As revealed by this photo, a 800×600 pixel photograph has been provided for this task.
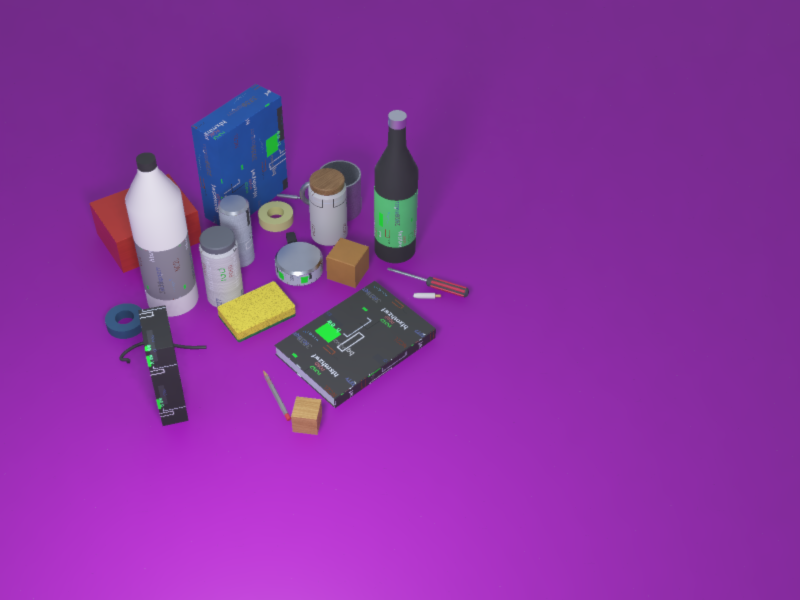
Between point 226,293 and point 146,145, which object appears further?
point 146,145

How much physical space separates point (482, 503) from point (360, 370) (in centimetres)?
30.2

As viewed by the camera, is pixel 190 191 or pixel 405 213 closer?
pixel 405 213

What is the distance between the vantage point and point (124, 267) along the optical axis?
191.0 cm

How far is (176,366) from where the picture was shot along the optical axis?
1596 mm

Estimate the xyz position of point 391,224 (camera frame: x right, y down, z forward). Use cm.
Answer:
(-1.5, -13.2, 187.9)

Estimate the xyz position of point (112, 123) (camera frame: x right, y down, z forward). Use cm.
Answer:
(-59.5, -36.5, 221.8)

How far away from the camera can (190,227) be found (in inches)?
76.30

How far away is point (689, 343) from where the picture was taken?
1824 millimetres

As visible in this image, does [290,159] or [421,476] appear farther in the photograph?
[290,159]

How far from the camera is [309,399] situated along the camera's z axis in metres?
1.676

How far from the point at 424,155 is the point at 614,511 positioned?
0.875 meters

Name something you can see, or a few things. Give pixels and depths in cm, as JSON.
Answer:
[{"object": "bottle", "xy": [395, 196], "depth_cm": 183.1}, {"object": "jar", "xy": [220, 265], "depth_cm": 178.0}]

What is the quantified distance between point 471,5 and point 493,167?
606mm

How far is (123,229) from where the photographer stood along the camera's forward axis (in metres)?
1.885

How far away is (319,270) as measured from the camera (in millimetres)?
1901

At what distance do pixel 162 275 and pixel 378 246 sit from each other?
0.393 meters

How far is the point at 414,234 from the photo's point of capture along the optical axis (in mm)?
1925
